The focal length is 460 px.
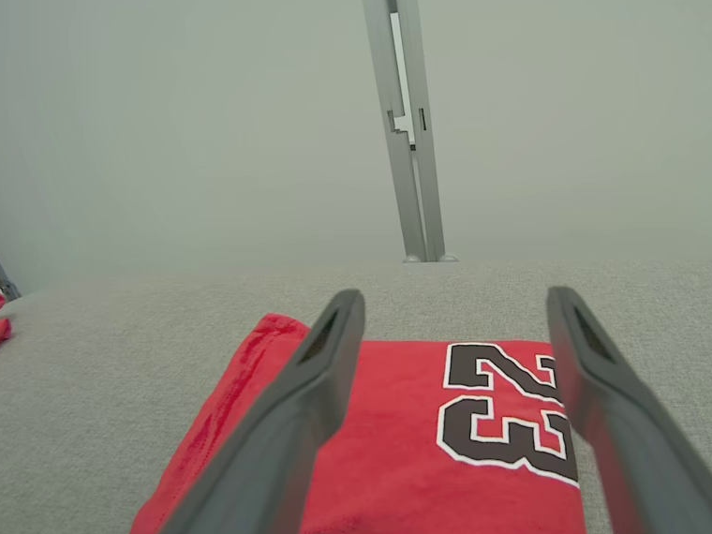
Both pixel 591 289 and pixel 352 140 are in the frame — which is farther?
pixel 352 140

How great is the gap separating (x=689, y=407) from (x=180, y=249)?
0.978 m

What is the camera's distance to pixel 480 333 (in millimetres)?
361

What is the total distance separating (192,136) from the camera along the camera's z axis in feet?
2.995

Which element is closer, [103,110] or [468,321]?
[468,321]

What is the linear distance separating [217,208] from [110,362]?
21.95 inches

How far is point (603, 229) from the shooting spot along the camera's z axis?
0.734m

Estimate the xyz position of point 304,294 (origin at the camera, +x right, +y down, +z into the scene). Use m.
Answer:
(-0.051, 0.029, 0.496)

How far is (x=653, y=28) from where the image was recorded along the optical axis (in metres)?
0.592

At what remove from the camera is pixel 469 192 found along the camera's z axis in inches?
30.94

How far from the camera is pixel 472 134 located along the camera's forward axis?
743mm

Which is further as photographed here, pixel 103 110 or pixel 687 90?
pixel 103 110

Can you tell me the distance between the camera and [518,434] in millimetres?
227

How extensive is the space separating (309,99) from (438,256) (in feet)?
1.168

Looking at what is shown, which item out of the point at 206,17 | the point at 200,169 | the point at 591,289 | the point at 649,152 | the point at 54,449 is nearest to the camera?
the point at 54,449

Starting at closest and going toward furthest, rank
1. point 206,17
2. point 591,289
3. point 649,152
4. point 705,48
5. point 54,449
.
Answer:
1. point 54,449
2. point 591,289
3. point 705,48
4. point 649,152
5. point 206,17

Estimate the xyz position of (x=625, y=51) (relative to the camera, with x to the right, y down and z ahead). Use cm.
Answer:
(39.2, -31.9, 61.6)

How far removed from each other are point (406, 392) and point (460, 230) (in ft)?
1.959

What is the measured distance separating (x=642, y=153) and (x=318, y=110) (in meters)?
0.541

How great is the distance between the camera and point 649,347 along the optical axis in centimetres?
30.5

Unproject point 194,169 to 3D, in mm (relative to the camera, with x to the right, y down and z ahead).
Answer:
(-303, -187, 943)

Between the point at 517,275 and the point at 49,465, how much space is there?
0.400 metres

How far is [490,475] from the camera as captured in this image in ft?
0.684
